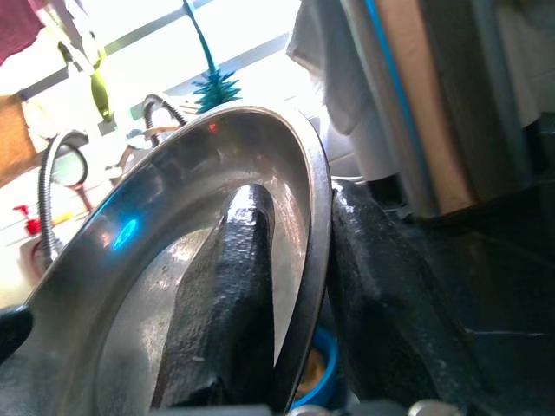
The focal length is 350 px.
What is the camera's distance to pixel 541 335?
171 mm

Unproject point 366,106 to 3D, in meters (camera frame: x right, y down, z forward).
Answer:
(0.100, -0.105, 0.377)

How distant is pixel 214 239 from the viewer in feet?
0.228

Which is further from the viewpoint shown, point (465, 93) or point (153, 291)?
point (465, 93)

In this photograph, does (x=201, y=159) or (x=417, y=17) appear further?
(x=417, y=17)

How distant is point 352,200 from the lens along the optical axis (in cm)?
7.8

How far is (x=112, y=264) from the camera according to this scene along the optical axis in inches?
8.39

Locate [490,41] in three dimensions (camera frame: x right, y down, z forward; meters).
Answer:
(0.167, -0.124, 0.264)

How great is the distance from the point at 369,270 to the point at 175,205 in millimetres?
166

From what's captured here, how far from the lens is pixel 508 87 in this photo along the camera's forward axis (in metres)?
0.272

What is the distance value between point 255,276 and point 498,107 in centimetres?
29.5

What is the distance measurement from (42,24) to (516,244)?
2.189 feet

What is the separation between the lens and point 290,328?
0.070 m

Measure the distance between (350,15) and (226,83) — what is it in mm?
148

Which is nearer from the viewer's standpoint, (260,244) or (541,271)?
(260,244)

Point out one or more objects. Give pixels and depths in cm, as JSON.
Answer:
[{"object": "bowl", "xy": [165, 224], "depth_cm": 21.0}]

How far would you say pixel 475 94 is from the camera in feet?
0.901

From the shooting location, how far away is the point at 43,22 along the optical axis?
0.524 metres
